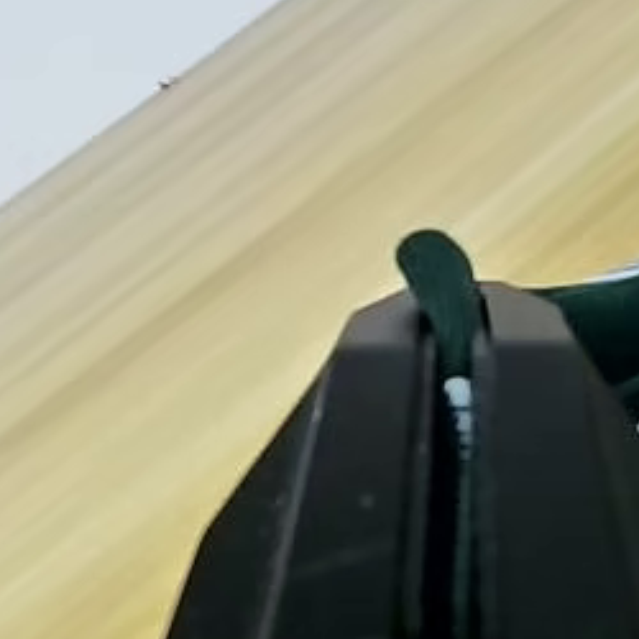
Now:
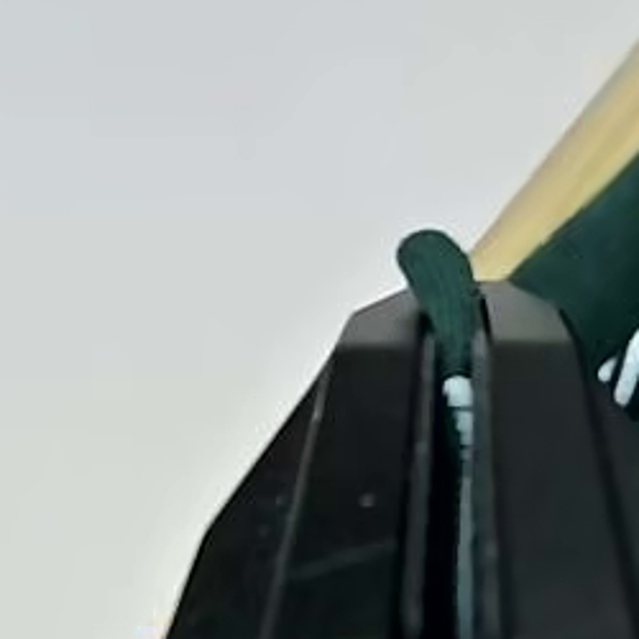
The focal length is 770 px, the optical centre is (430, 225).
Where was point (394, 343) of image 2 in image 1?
on the gripper
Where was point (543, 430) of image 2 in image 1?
on the gripper
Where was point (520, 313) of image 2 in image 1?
on the gripper
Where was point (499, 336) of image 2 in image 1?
on the gripper
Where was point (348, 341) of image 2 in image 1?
on the gripper
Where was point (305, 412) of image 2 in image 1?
on the gripper
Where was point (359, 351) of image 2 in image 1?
on the gripper
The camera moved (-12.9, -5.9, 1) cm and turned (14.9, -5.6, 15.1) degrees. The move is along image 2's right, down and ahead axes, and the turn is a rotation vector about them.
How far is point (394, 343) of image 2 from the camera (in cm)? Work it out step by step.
In image 1: it moves with the camera, so can't triangulate
Depth ≈ 7.5 cm
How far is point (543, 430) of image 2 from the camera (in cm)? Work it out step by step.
In image 1: it moves with the camera, so can't triangulate
Depth ≈ 6.3 cm
